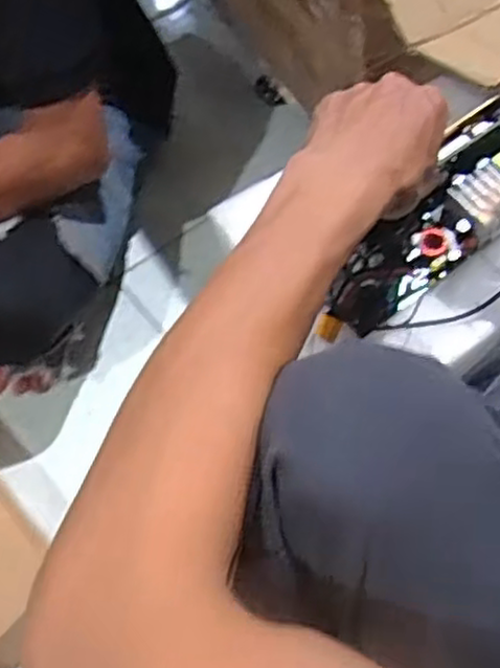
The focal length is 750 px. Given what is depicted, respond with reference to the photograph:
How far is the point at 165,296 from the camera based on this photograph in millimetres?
917

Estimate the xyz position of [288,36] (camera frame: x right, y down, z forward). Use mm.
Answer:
(42, -314, 788)

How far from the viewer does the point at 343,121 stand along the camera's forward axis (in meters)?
0.40

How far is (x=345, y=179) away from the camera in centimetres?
36.8

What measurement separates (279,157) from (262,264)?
57.1 centimetres

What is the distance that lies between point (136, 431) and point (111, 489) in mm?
26

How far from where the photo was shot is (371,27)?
658 millimetres

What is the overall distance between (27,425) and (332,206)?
621 mm

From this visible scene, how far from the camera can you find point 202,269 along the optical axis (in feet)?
3.06

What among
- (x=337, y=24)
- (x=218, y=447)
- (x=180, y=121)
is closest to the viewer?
(x=218, y=447)

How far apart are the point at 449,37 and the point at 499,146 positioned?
0.346ft

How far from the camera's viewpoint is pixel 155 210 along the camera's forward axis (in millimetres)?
1043

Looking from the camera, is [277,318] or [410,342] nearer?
[277,318]

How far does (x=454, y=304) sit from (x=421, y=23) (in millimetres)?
227

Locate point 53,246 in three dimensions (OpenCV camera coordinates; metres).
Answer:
(-0.191, -0.087, 0.767)

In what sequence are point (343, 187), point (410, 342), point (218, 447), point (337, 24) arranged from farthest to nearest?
point (337, 24) → point (410, 342) → point (343, 187) → point (218, 447)

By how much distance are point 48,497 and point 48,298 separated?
21.5cm

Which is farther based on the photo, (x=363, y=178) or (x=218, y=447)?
(x=363, y=178)

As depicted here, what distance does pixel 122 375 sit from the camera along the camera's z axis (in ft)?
2.87

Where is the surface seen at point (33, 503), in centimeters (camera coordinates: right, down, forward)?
(-22.6, 17.9, 82.6)

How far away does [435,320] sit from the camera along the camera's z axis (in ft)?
1.60

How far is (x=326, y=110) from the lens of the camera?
1.391 ft
